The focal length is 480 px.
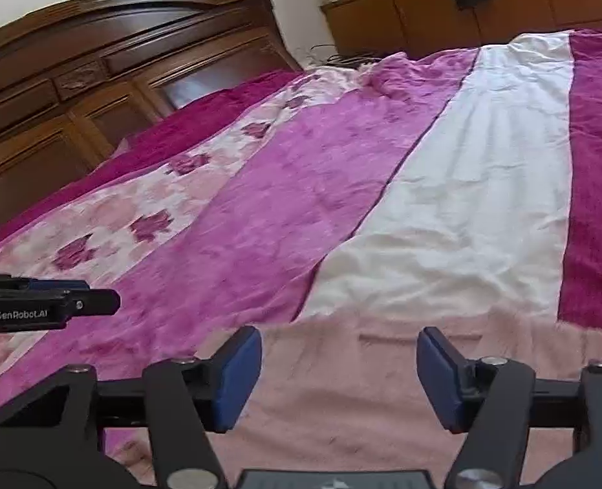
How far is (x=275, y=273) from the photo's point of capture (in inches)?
25.15

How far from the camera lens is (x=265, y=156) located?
3.244 ft

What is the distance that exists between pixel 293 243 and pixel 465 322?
1.035 feet

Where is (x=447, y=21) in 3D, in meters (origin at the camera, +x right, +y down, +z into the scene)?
(0.693, -1.069, 2.073)

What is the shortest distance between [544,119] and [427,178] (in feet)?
0.824

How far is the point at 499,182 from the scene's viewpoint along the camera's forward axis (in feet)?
2.027

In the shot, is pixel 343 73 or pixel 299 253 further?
pixel 343 73

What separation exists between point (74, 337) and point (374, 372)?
487 millimetres

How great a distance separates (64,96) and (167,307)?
949 mm

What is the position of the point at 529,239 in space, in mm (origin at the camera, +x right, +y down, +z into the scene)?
(249, -4, 488)

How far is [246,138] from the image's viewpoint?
1.193 metres

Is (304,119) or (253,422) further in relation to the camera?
(304,119)

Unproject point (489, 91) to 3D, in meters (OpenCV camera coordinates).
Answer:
(0.405, -0.331, 0.957)

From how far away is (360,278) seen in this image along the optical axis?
1.824 ft

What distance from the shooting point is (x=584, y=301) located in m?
0.383

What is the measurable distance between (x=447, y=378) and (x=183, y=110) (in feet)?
4.604

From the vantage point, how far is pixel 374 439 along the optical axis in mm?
349

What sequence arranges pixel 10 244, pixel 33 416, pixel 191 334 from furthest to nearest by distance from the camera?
pixel 10 244
pixel 191 334
pixel 33 416

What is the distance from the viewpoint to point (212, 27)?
172.3 cm

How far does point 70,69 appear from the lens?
1.265 meters

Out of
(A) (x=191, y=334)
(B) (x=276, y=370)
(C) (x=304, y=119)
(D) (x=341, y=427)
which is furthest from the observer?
(C) (x=304, y=119)

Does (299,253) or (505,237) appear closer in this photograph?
(505,237)

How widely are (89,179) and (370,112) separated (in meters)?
0.672
